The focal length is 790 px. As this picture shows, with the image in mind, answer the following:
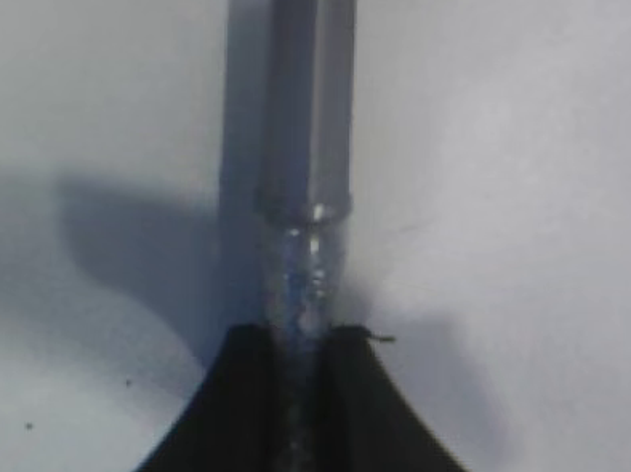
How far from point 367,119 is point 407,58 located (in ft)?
0.04

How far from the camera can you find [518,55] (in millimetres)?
118

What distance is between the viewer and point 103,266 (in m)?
0.12

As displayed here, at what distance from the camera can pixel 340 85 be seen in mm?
111

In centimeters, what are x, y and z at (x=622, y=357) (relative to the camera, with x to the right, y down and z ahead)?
(5.0, 2.0, 13.3)

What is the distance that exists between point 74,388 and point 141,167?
35 mm

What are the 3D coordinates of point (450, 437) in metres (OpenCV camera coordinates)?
(0.022, 0.032, 0.132)

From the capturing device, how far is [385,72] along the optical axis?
0.12m

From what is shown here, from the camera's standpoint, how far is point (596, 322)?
131 mm

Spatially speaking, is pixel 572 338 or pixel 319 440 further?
pixel 572 338

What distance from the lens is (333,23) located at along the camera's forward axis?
0.11 m

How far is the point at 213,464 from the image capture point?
8.3cm

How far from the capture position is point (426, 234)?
4.82 inches

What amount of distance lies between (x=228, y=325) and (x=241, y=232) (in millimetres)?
15

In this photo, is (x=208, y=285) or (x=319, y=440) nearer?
(x=319, y=440)

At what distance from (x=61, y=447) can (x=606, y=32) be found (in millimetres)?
103

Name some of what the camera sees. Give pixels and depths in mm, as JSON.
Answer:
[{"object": "silver glitter glue pen", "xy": [306, 106], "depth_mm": 109}]
